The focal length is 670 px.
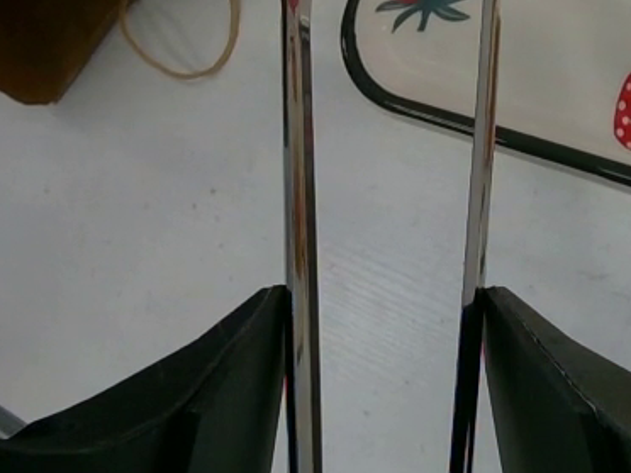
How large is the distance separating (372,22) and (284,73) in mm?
61

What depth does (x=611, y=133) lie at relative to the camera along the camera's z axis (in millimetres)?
287

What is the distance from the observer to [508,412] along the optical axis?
0.119 metres

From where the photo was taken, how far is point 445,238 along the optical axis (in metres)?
0.327

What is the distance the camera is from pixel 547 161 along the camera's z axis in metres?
0.303

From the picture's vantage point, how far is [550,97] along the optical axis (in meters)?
0.300

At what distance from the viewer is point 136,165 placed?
1.394 feet

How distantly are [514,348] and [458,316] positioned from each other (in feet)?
0.710

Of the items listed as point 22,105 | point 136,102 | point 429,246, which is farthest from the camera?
point 22,105

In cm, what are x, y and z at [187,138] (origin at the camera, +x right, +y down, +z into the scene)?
(-7.6, -5.9, 40.6)

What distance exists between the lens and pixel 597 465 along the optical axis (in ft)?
0.227

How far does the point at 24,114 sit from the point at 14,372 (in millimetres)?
174

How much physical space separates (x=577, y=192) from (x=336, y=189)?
0.125 meters

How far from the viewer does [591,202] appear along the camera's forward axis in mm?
293

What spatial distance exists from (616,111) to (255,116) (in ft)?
0.644

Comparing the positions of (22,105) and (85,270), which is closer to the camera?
(85,270)

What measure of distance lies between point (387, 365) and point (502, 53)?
6.52 inches

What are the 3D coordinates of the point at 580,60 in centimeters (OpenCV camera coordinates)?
(12.3, -8.2, 29.3)

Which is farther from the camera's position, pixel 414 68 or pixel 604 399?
pixel 414 68

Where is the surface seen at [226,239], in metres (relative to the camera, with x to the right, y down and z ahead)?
(-0.050, 0.001, 0.391)

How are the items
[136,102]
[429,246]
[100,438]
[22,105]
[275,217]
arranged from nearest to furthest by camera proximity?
[100,438] < [429,246] < [275,217] < [136,102] < [22,105]

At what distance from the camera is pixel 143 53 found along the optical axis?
1.386 ft
